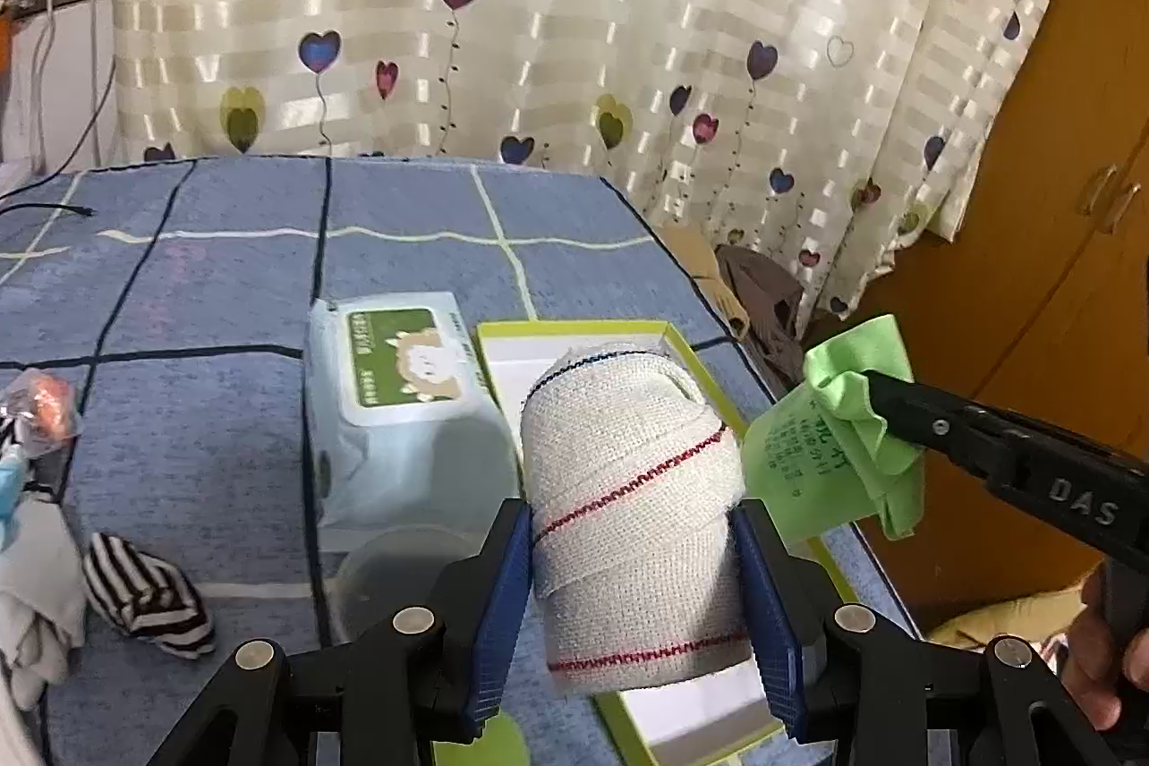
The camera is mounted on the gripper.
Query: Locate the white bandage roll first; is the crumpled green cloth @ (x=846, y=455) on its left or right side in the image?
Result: Right.
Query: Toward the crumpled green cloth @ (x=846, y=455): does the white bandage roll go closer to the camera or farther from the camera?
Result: Farther.
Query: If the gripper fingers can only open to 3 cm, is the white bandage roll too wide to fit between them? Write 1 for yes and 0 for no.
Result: 1
